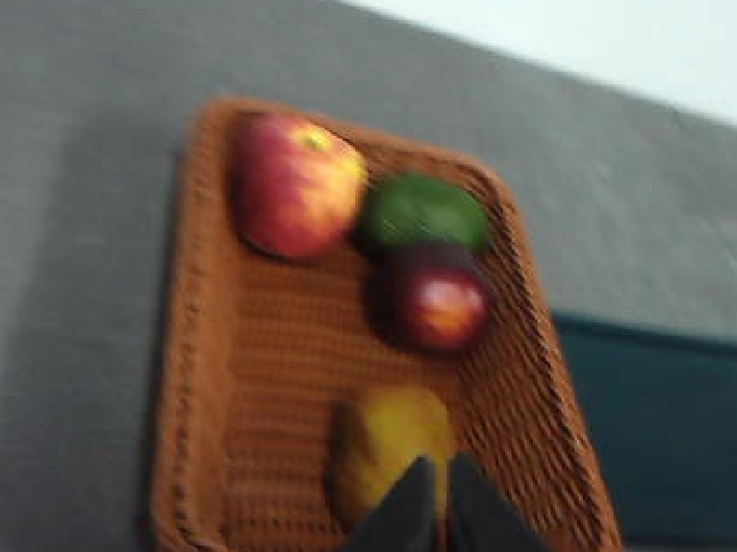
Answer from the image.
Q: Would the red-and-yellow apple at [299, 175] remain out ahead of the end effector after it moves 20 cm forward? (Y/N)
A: Y
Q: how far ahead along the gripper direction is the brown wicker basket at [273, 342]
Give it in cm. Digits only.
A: 28.4
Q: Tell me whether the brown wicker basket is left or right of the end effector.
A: left
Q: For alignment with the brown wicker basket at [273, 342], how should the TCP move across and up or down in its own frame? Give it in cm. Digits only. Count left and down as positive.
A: (8.7, 11.0)
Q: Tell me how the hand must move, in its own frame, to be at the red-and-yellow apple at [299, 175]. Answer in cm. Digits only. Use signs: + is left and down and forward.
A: (7.4, 3.0, 31.5)
